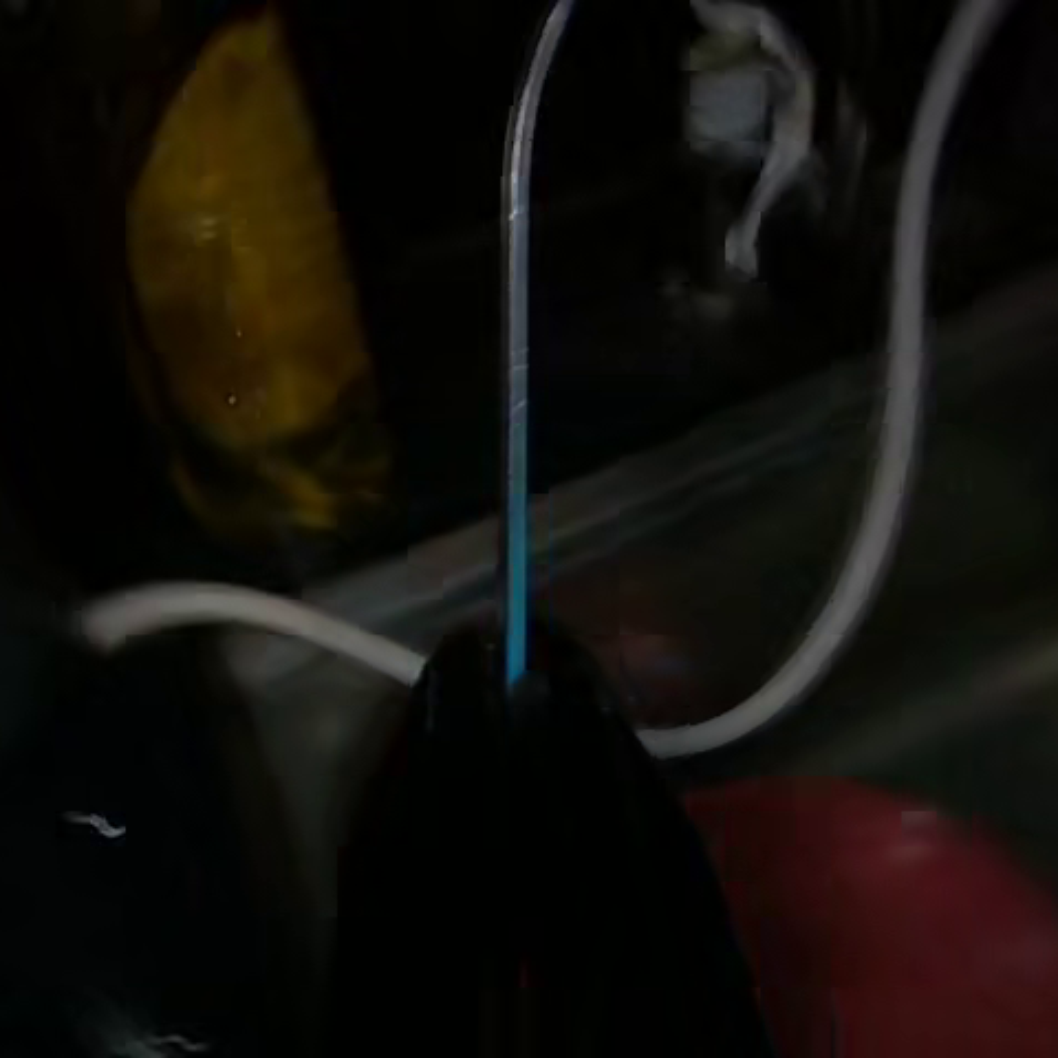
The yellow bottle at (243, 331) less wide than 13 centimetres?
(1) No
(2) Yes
(2) Yes
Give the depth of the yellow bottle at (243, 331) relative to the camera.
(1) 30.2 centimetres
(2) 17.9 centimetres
(1) 30.2 centimetres
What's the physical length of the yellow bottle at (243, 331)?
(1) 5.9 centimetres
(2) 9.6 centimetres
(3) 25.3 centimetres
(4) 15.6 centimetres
(4) 15.6 centimetres
